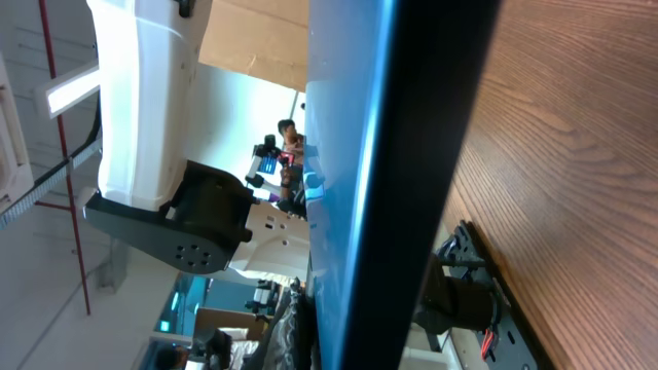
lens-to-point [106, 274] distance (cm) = 425.6
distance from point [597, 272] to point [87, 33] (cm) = 384.8
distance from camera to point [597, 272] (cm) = 33.4
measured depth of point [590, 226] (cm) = 35.2
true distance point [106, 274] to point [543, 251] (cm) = 506.1
